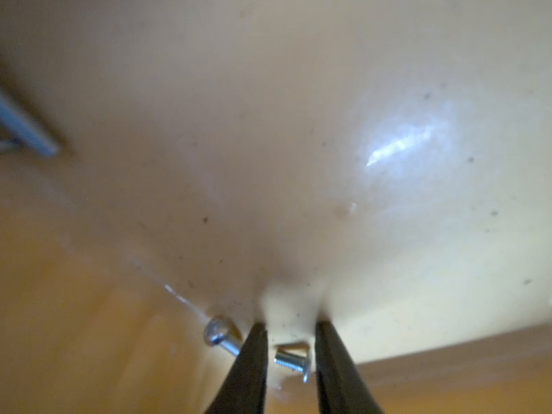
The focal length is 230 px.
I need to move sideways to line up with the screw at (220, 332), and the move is 25 millimetres to the left.
